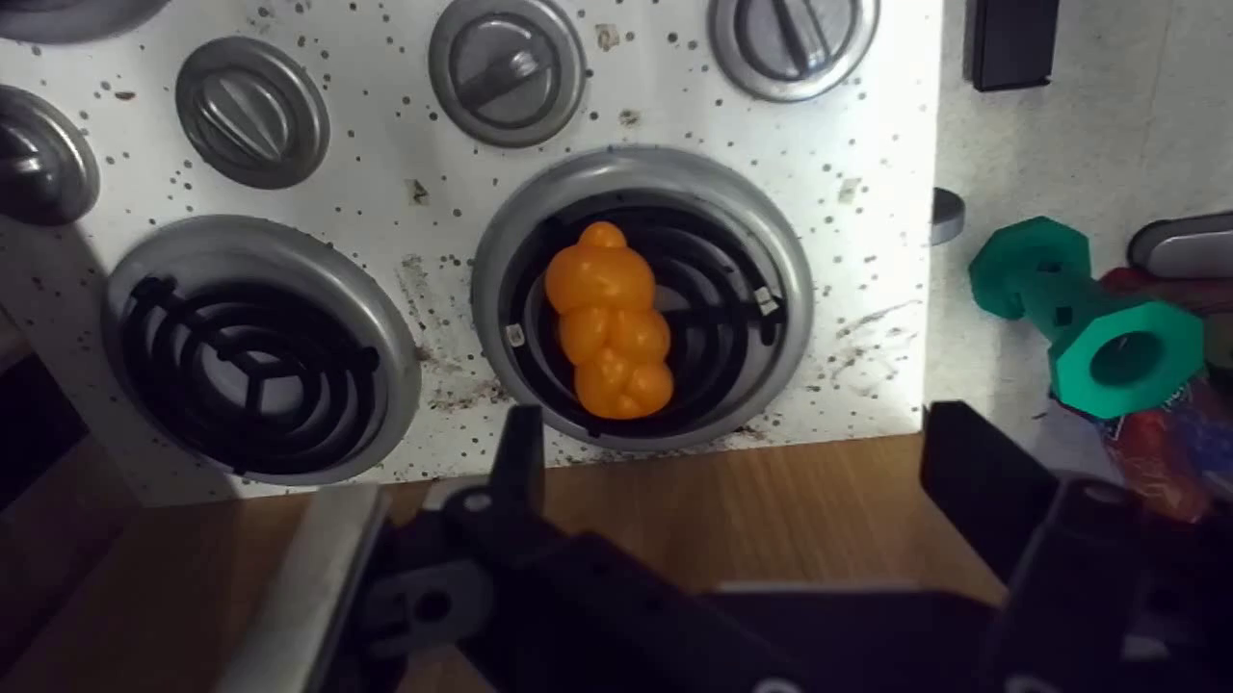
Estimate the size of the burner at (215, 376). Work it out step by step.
Actual size ≈ 10.6 cm
Endpoints: (127, 371), (372, 387)
Size in pixels = √((372 - 127)² + (387 - 371)²) = 246 px
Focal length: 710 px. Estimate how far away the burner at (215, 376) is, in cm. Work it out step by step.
Depth = focal length · actual size / size in pixels = 710 · 10.6 / 246 = 30.6 cm
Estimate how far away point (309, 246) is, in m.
0.276
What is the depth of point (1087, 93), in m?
0.777
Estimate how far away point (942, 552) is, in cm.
25.9
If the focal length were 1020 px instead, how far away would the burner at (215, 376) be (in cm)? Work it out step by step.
Depth = focal length · actual size / size in pixels = 1020 · 10.6 / 246 = 44.0 cm
